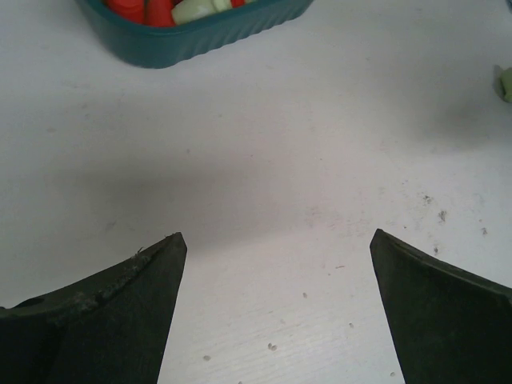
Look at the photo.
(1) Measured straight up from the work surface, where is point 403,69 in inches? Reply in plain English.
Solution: It's 0.0 inches up.
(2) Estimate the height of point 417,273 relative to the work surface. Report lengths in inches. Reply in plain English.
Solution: Its height is 6.9 inches.
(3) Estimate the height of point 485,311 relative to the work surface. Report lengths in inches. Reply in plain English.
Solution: Its height is 8.0 inches.
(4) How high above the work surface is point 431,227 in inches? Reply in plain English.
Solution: Its height is 0.0 inches.
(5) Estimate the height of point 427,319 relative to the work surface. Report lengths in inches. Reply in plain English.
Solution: It's 7.0 inches up.
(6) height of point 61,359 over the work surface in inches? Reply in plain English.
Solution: Its height is 7.1 inches.
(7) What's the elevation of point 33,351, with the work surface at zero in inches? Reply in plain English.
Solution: Its height is 7.4 inches.
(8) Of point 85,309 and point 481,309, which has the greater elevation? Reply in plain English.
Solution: It's point 481,309.
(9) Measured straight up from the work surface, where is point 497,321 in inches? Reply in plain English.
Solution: Its height is 8.1 inches.
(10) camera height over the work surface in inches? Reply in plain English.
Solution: The camera is at 10.0 inches.
